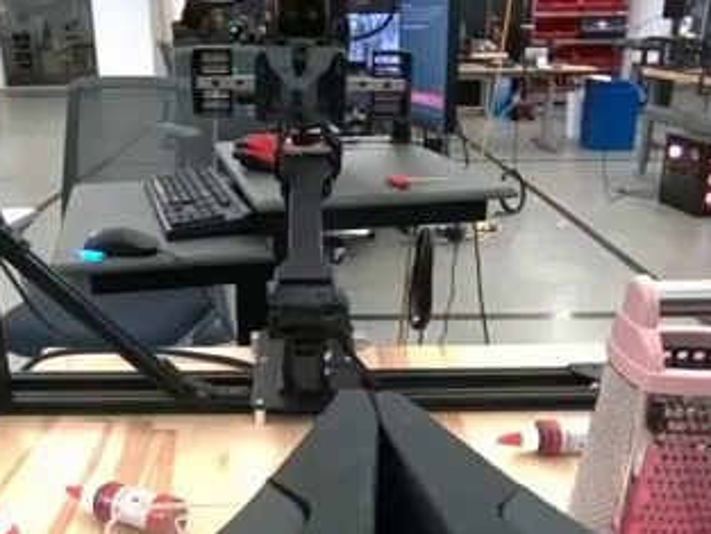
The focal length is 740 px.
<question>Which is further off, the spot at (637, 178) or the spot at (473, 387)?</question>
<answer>The spot at (637, 178)</answer>
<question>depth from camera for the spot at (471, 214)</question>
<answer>127.8 cm</answer>
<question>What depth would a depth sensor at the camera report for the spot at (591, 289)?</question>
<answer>349.3 cm</answer>
